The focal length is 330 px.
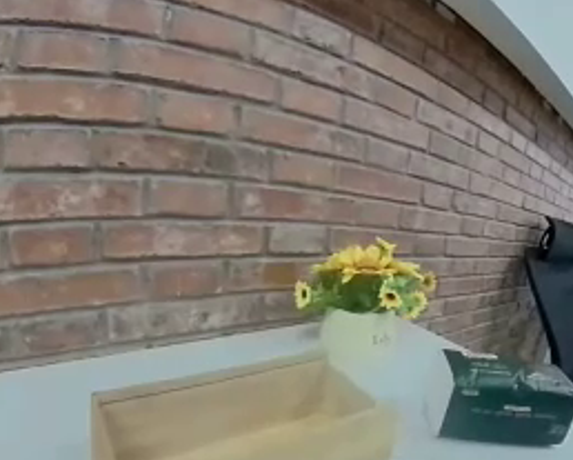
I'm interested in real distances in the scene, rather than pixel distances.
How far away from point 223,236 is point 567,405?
1.712ft

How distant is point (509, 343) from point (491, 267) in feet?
1.573

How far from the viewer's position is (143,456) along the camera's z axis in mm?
272

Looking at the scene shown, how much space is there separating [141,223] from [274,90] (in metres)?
0.274

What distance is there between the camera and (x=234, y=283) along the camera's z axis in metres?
0.558

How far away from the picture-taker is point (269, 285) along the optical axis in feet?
1.926

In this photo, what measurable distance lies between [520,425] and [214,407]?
12.86 inches

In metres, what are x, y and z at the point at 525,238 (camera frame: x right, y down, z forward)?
(0.844, -0.001, 1.011)

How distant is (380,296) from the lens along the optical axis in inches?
17.16

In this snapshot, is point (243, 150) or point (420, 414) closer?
point (420, 414)

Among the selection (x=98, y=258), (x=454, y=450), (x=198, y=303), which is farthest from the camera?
(x=198, y=303)

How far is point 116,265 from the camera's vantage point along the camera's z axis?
0.475 metres

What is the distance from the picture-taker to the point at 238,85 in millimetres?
515

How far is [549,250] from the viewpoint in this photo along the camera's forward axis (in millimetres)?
926

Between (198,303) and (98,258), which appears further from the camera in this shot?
(198,303)

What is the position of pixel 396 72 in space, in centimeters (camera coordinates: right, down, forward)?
(19.7, -32.0, 63.4)

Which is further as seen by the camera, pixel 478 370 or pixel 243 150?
pixel 243 150

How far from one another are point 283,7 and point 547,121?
100.6cm

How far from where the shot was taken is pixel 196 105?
0.495 metres

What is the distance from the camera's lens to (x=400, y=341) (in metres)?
0.557

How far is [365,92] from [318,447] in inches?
23.10

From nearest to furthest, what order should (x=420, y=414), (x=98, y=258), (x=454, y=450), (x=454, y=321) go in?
1. (x=454, y=450)
2. (x=420, y=414)
3. (x=98, y=258)
4. (x=454, y=321)

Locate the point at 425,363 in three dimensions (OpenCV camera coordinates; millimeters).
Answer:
(213, 211, 471)
